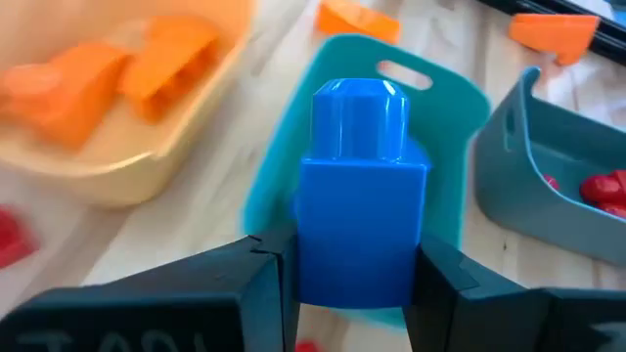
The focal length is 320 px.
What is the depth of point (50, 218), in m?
0.216
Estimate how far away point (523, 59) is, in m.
0.440
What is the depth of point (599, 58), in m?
0.492
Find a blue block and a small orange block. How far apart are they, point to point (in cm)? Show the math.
Blue block: pixel (366, 165), depth ≈ 8.3 cm
Small orange block: pixel (553, 33), depth ≈ 42.4 cm
Offset in the image plane ≈ 36.4 cm
Depth offset = 42.4 - 8.3 = 34.1 cm
Straight-line distance = √(offset in the image plane² + depth offset²) = √(36.4² + 34.1²) = 49.9 cm
